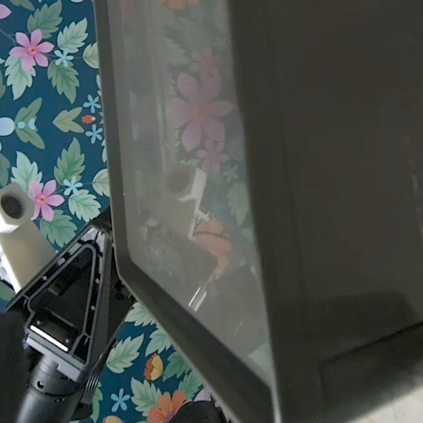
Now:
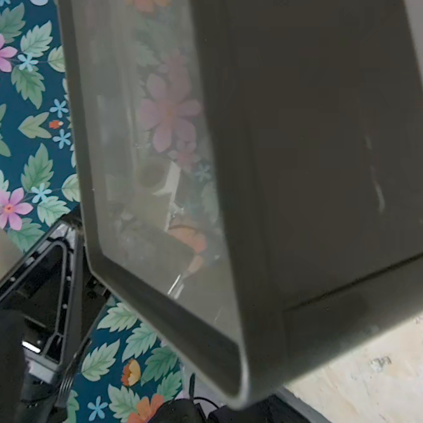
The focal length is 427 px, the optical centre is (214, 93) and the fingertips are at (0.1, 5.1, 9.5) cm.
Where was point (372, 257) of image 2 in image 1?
[416, 306]
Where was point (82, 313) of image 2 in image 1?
[108, 315]
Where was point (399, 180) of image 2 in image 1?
out of view
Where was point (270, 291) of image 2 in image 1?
[304, 314]
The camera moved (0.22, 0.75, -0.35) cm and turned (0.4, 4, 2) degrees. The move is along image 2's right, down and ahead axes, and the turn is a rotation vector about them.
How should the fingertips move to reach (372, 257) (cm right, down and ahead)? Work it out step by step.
In image 1: (416, 306)
Lens distortion: small
Corrected for the turn = (416, 306) rotated by (-0.4, -4, -2) degrees = (388, 297)
Disparity in y = 297 - 257 = 40 px
Pixels from centre = 297 - 93 = 204 px
Depth = (focal length * move down - pixels from centre * move ahead) / disparity = (427 * 0.75 - 204 * (-0.35)) / 40 = (320.25 - (-71.4)) / 40 = 391.65 / 40 = 9.8 cm
Right of the camera ≈ 3.6 cm
Down from the camera ≈ 3.5 cm
Offset = (right, down, depth) - fingertips = (3.6, 3.5, 9.8) - (0.1, 5.1, 9.5) = (3.5, -1.6, 0.3) cm
Between the fingers? maybe
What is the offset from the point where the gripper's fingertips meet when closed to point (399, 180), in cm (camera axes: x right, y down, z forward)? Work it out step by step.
In image 1: out of view, so can't triangulate
Depth ≈ 11.4 cm
Right of the camera = (x - centre x) * depth / focal length = (399 - 214) * 11.4 / 427 = 4.9 cm
Down from the camera = (y - centre y) * depth / focal length = (180 - 93) * 11.4 / 427 = 2.3 cm
Offset = (right, down, depth) - fingertips = (4.9, 2.3, 11.4) - (0.1, 5.1, 9.5) = (4.8, -2.8, 1.9) cm
Between the fingers? no
